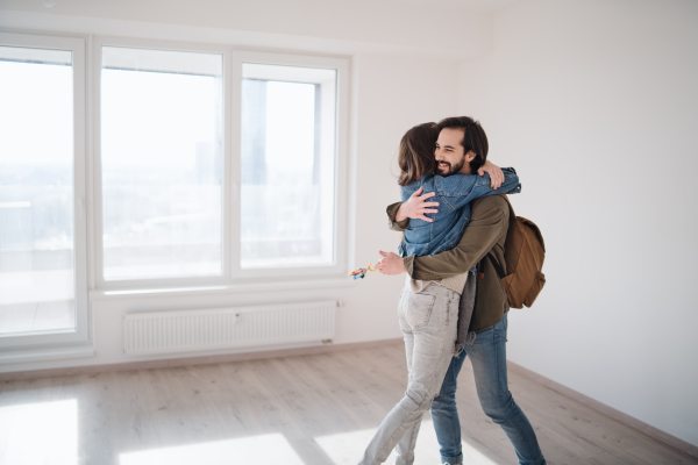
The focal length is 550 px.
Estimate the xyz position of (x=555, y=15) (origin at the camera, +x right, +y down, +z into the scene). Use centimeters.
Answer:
(136, -142, 358)

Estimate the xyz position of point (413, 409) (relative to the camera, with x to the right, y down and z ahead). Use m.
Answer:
(0.24, 0.66, 2.03)

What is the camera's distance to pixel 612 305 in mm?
3199

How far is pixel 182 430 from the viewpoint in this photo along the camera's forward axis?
290 cm

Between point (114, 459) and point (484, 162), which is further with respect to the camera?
point (114, 459)

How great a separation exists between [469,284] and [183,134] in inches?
108

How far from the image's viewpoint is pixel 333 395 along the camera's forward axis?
11.3 feet

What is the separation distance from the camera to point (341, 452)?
8.87ft

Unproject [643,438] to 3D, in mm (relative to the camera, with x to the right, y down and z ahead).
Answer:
(1582, 1108, 2928)

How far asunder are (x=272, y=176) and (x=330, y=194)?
0.50 m

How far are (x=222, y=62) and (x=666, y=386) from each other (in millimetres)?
3545

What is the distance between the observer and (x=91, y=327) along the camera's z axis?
12.6 ft

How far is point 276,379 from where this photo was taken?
3715 mm

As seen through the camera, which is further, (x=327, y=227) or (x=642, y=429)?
(x=327, y=227)

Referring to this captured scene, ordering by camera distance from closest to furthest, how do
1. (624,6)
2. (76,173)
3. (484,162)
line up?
(484,162)
(624,6)
(76,173)

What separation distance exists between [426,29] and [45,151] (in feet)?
9.27

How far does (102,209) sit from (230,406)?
66.6 inches

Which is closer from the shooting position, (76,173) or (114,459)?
(114,459)

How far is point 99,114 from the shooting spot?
12.4 feet

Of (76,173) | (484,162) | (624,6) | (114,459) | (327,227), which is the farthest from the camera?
(327,227)

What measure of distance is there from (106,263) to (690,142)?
370cm

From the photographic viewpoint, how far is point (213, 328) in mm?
3984

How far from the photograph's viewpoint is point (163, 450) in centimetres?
268
